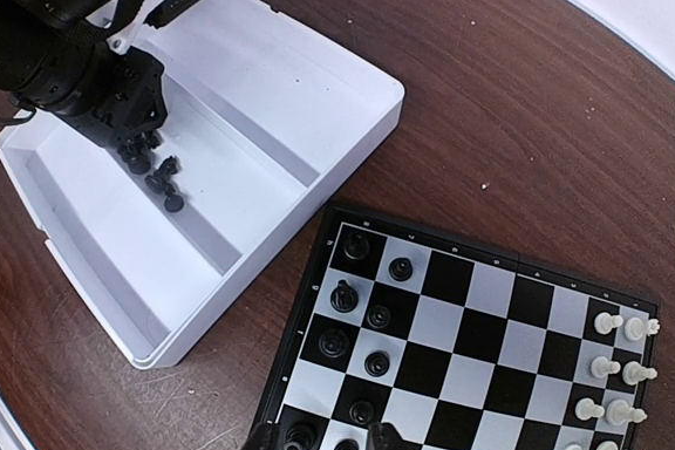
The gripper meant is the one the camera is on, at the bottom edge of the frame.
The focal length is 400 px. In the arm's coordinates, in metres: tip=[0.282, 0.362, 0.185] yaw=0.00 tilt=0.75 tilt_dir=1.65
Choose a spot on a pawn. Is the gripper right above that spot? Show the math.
Pawn: pixel (601, 367)
Spot straight below the gripper: (341, 394)
Offset right in the picture ≈ 0.188 m
Offset up in the picture ≈ -0.001 m
Picture right, in the arm's axes = (cos(yaw), sin(yaw)) = (cos(0.00), sin(0.00)) = (1.000, 0.000)
Picture up, in the arm's axes = (-sin(yaw), cos(yaw)) = (0.000, 1.000)
Move = offset right × picture right + offset up × picture up = 0.188 × (1.000, 0.000) + (-0.001) × (0.000, 1.000) = (0.188, -0.001) m
Target = tip + move = (0.282, 0.362) + (0.188, -0.001) = (0.470, 0.361) m
Distance to move = √(0.188² + (-0.001)²) = 0.188 m
Lined up (within 0.02 m)? 0.188 ≥ 0.02, so no
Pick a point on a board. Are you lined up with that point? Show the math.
Board: pixel (490, 341)
Spot straight below the gripper: (341, 394)
Offset right in the picture ≈ 0.100 m
Offset up in the picture ≈ 0.029 m
Picture right, in the arm's axes = (cos(yaw), sin(yaw)) = (cos(0.00), sin(0.00)) = (1.000, 0.000)
Picture up, in the arm's axes = (-sin(yaw), cos(yaw)) = (0.000, 1.000)
Move = offset right × picture right + offset up × picture up = 0.100 × (1.000, 0.000) + 0.029 × (0.000, 1.000) = (0.100, 0.029) m
Target = tip + move = (0.282, 0.362) + (0.100, 0.029) = (0.382, 0.391) m
Distance to move = √(0.100² + 0.029²) = 0.104 m
Lined up (within 0.02 m)? 0.104 ≥ 0.02, so no
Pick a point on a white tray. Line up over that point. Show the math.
White tray: pixel (279, 113)
Spot straight below the gripper: (341, 394)
Offset right in the picture ≈ -0.044 m
Offset up in the picture ≈ 0.215 m
Picture right, in the arm's axes = (cos(yaw), sin(yaw)) = (cos(0.00), sin(0.00)) = (1.000, 0.000)
Picture up, in the arm's axes = (-sin(yaw), cos(yaw)) = (0.000, 1.000)
Move = offset right × picture right + offset up × picture up = -0.044 × (1.000, 0.000) + 0.215 × (0.000, 1.000) = (-0.044, 0.215) m
Target = tip + move = (0.282, 0.362) + (-0.044, 0.215) = (0.238, 0.577) m
Distance to move = √((-0.044)² + 0.215²) = 0.219 m
Lined up before moving (within 0.02 m)? 0.219 ≥ 0.02, so no
